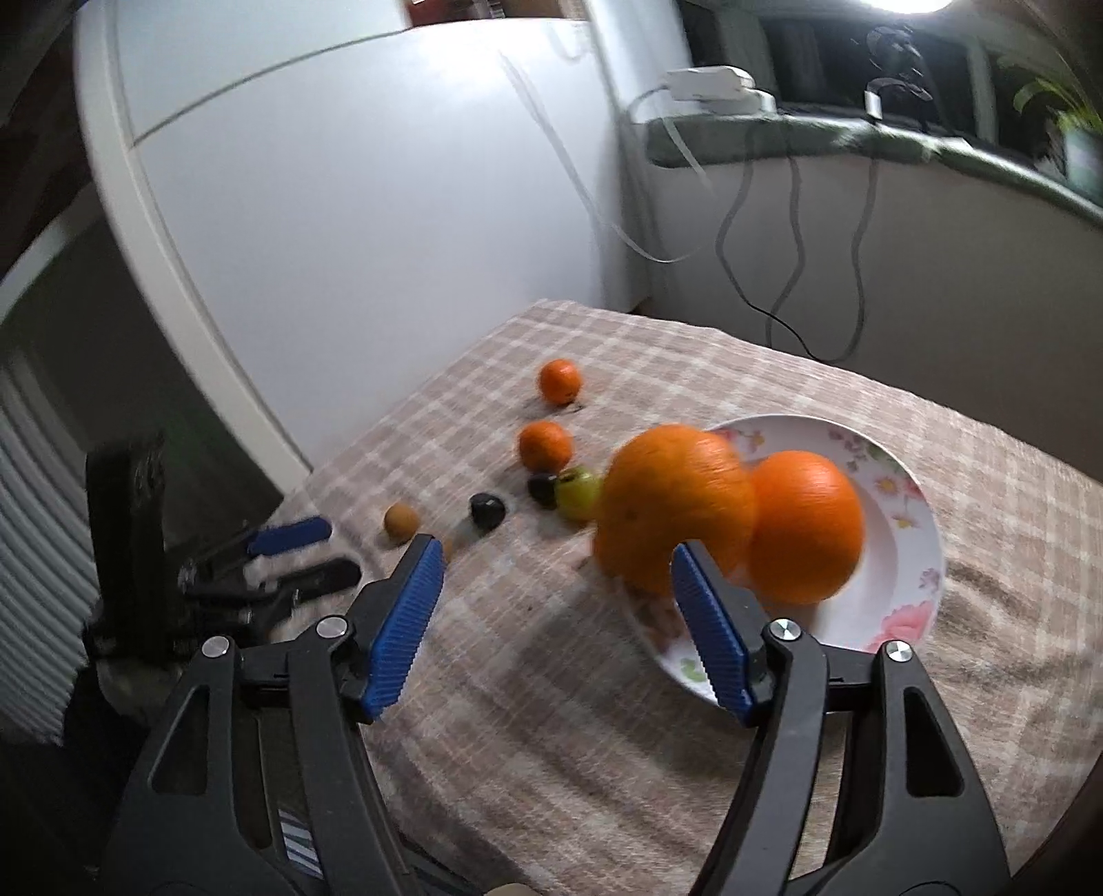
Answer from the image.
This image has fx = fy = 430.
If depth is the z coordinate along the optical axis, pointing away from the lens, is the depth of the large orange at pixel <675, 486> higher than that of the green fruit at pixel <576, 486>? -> No
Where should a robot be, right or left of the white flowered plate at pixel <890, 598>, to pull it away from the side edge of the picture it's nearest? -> Left
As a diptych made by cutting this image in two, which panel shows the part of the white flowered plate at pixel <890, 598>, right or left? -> Right
